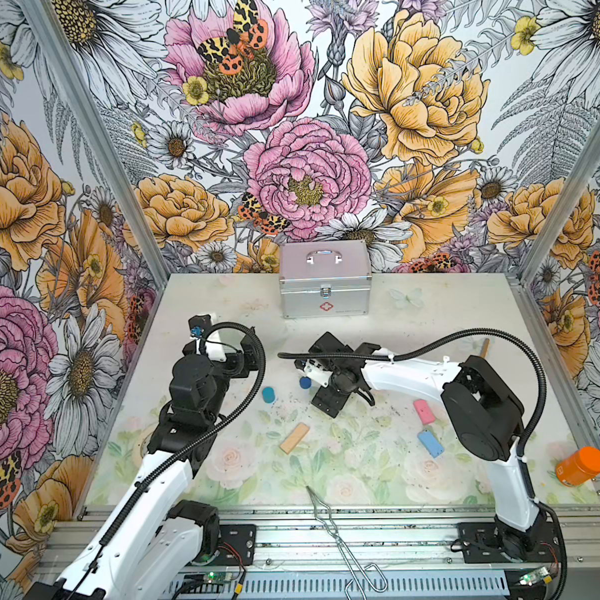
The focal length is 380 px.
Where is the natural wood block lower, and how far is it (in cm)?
(291, 440), 87.6 cm
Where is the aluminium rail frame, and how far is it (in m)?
(595, 541), 0.784 m
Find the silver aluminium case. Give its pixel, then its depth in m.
(322, 280), 1.035 m
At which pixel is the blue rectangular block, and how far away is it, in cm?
(436, 451), 85.6 cm
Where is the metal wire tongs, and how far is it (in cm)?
(370, 572), 72.5 cm
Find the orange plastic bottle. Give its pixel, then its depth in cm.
(582, 466), 76.7 cm
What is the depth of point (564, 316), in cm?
109.6
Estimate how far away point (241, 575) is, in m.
0.71
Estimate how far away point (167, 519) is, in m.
0.64
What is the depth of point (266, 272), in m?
1.25
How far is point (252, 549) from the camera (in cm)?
74.2
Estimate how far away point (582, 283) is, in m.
1.02
